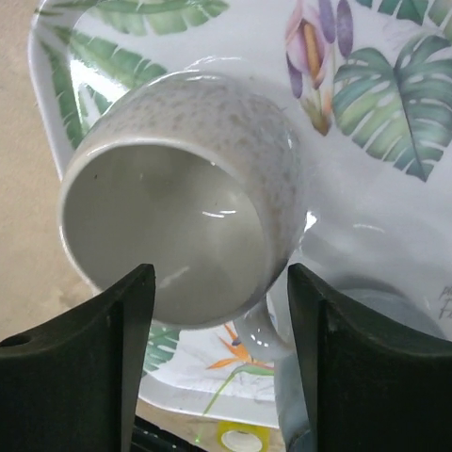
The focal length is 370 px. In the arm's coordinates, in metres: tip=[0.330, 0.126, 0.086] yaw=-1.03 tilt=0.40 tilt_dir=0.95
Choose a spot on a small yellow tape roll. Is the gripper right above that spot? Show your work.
Small yellow tape roll: at (237, 437)
Going straight down, the gripper lands at: (238, 211)
Offset right in the picture ≈ -0.001 m
Offset up in the picture ≈ -0.240 m
Picture right, in the arm's axes = (cos(yaw), sin(yaw)) = (cos(-1.03), sin(-1.03)) = (0.515, -0.857)
Picture up, in the arm's axes = (-sin(yaw), cos(yaw)) = (0.857, 0.515)
Move = offset right × picture right + offset up × picture up = -0.001 × (0.515, -0.857) + (-0.240) × (0.857, 0.515) = (-0.206, -0.123) m
Goal = tip + move = (0.330, 0.126) + (-0.206, -0.123) = (0.124, 0.003) m
Distance to move = √((-0.206)² + (-0.123)²) = 0.240 m
Lined up (within 0.02 m)? 0.240 ≥ 0.02, so no
